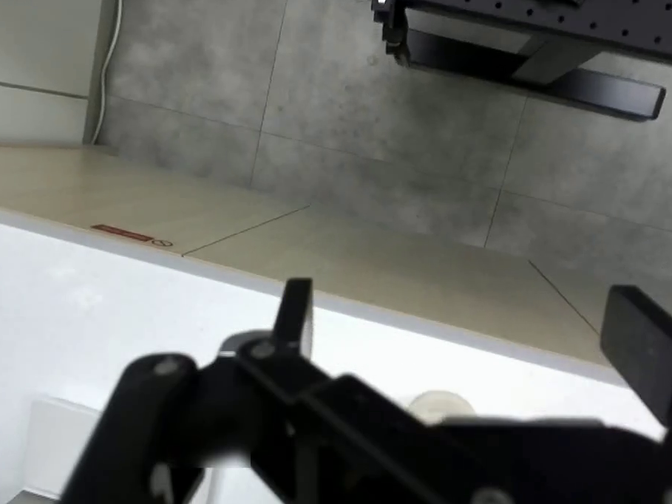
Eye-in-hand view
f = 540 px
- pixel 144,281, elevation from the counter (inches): 0
